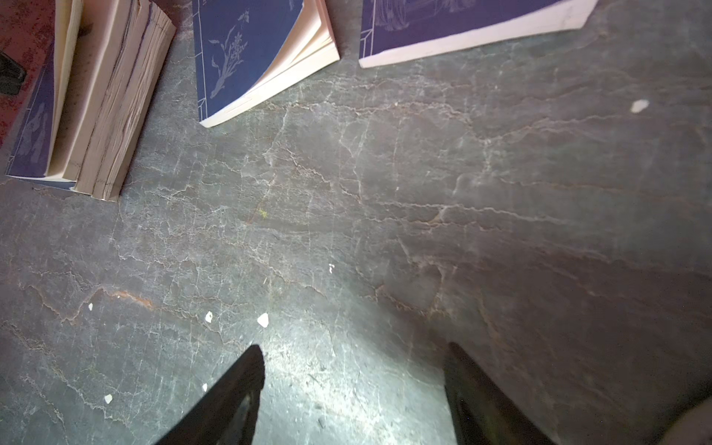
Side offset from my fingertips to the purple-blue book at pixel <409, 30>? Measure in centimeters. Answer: right by 3.7 centimeters
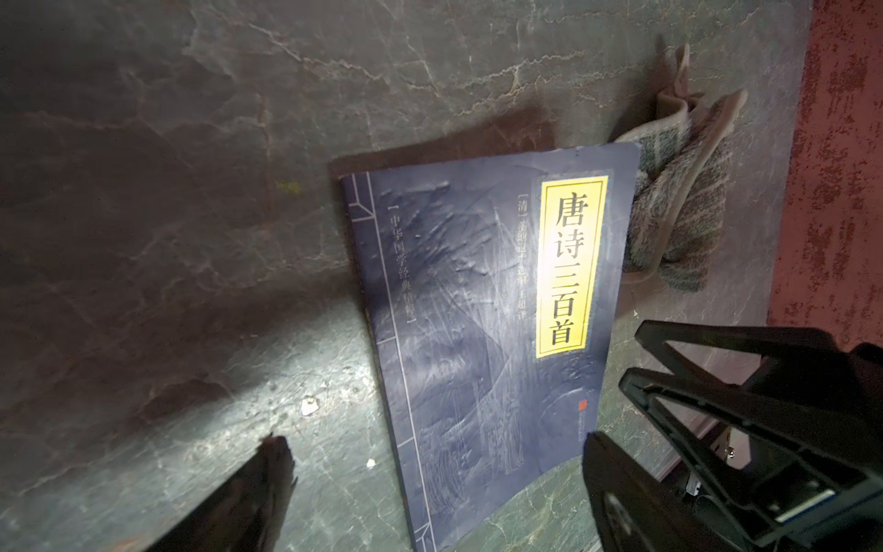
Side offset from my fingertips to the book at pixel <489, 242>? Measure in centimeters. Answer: right by 2.4 centimeters
